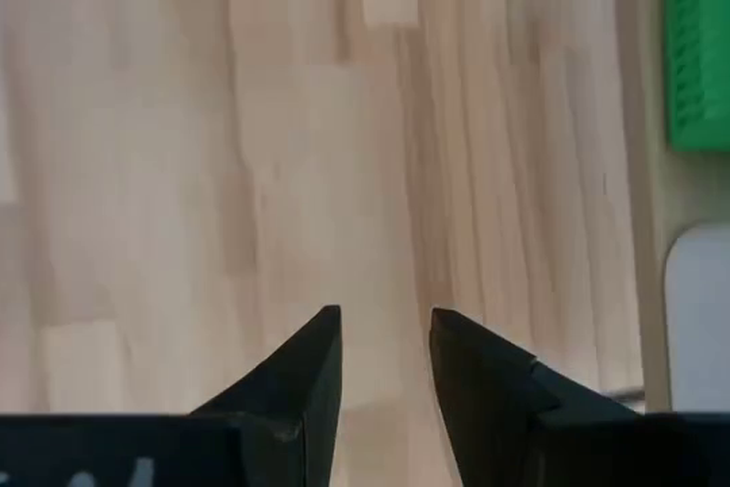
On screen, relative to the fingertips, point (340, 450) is lower.
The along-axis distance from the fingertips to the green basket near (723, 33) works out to 0.074 m.
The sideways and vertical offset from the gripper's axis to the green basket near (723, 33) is 0.120 m to the right and 0.072 m up.
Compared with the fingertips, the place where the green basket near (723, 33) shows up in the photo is higher.
